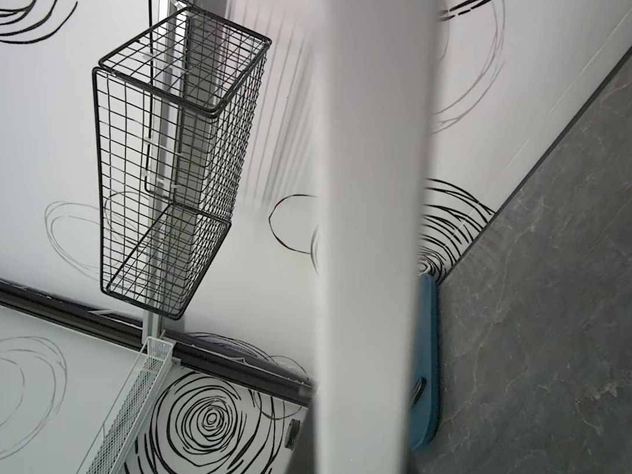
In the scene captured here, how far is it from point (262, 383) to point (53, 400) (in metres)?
0.374

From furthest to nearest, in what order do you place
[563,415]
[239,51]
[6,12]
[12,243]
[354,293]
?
[12,243] > [6,12] > [239,51] > [563,415] > [354,293]

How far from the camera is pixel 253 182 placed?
22.54 inches

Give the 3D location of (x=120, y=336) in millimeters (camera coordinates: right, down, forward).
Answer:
(-392, 182, 853)

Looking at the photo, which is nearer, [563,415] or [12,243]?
[563,415]

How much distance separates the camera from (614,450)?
0.233 m

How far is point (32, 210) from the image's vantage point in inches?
27.11

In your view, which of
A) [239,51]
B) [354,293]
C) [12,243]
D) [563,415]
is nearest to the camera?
[354,293]

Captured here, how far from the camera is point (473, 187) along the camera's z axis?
48.2 centimetres

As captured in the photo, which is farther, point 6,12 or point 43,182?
point 43,182

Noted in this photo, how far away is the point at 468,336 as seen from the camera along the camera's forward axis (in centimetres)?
43.3

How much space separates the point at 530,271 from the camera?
359mm

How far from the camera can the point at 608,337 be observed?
25.8 cm

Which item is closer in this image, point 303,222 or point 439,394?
point 439,394

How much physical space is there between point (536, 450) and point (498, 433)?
48 millimetres

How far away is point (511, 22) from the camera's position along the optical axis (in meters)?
0.349

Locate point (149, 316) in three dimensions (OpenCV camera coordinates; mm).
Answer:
(-303, 131, 769)

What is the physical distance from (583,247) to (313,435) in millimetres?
312

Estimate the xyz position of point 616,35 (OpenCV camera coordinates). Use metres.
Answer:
(0.288, -0.179, 0.327)

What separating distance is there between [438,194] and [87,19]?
46.3cm

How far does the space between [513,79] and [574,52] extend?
0.197ft

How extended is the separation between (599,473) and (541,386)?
0.236ft

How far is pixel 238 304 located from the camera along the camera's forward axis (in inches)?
31.05
